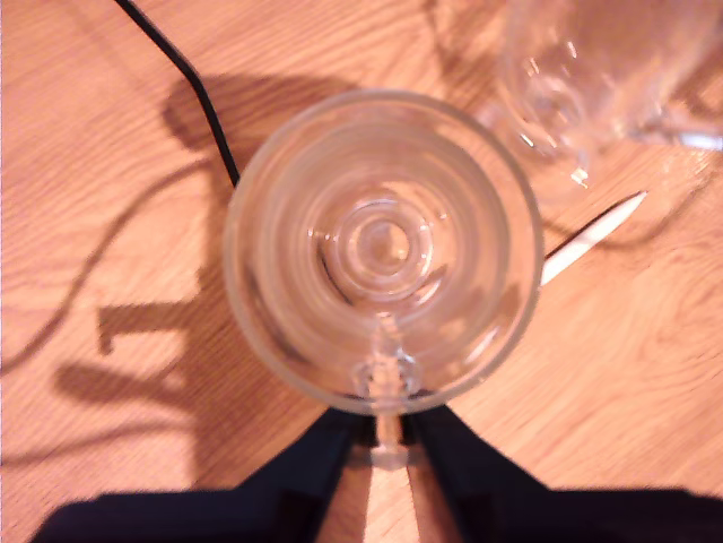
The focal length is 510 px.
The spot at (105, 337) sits 8.6 inches from the camera.
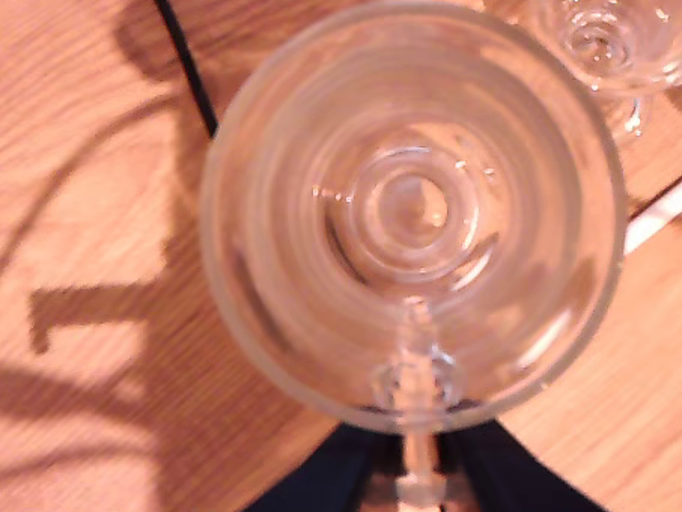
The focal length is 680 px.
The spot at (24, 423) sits 8.9 inches from the camera.
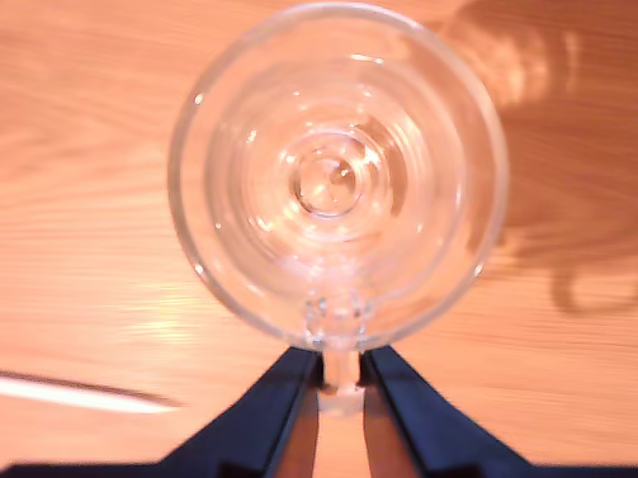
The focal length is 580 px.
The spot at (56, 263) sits 11.8 inches from the camera.
